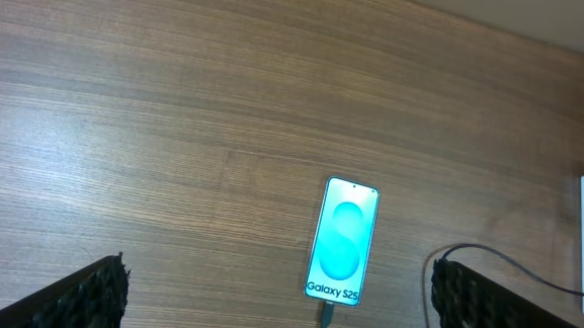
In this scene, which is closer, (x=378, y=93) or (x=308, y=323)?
(x=308, y=323)

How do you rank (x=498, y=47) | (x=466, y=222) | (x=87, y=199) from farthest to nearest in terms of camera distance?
(x=498, y=47) > (x=466, y=222) > (x=87, y=199)

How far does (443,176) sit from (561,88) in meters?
0.280

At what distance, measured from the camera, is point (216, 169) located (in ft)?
1.294

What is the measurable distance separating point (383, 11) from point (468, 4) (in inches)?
5.26

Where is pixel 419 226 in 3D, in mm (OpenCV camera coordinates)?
(169, 83, 439)

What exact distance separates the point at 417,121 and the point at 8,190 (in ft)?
1.658

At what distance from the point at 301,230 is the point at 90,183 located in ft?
0.812

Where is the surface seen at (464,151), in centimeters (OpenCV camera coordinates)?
(24.8, -1.8, 47.5)

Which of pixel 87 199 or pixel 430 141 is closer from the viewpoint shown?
pixel 87 199

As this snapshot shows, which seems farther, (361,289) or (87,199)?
(361,289)

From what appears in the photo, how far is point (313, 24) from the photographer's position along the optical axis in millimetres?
458

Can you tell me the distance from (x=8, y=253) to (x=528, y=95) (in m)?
0.724

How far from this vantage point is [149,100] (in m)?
0.391

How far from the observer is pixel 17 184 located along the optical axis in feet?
1.134

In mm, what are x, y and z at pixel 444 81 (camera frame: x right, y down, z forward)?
(228, -123, 490)

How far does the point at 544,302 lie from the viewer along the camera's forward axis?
0.460 m

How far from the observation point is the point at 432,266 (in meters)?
0.433

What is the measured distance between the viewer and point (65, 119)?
0.367 metres

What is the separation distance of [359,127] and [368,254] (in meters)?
0.167

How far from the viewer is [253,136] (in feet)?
1.351

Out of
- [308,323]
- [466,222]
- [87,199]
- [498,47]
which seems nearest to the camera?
[87,199]

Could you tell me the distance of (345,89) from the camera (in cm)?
45.1
